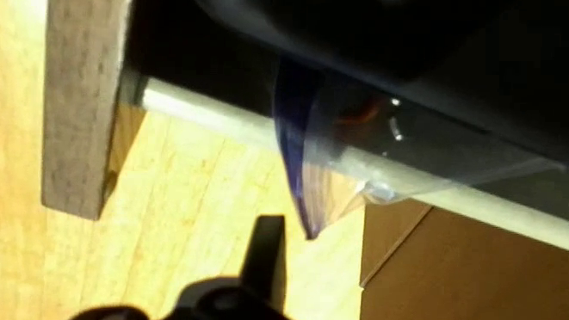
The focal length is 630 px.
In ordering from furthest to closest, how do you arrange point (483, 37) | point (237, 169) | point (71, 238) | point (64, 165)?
point (71, 238)
point (237, 169)
point (64, 165)
point (483, 37)

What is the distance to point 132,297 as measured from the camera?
2.228m

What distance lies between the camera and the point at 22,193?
1.842 meters

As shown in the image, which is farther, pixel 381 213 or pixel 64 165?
pixel 381 213

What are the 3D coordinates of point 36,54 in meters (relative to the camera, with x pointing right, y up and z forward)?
(-0.548, 0.235, 1.465)

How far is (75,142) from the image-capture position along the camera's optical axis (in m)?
0.153

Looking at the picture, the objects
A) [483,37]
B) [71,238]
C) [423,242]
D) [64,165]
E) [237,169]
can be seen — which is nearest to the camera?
[483,37]

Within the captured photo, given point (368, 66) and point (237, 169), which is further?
point (237, 169)

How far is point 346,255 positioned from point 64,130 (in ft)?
5.938

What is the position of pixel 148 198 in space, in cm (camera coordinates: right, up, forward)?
(-37.3, -10.7, 178.8)

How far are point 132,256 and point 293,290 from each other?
20.83 inches

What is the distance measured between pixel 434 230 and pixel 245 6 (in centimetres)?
37.2

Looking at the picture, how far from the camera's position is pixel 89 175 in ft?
0.529

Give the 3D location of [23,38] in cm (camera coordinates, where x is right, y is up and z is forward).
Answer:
(-56.4, 26.5, 143.5)

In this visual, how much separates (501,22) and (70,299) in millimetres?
2370

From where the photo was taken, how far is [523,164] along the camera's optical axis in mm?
175

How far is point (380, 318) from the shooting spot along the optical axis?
1.742 feet

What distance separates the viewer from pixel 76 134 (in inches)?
5.92

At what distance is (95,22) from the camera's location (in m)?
0.125

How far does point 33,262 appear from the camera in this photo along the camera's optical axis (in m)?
2.133

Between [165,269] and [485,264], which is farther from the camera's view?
[165,269]

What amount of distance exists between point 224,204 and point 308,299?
1.884 ft

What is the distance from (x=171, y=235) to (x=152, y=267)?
21.1 cm
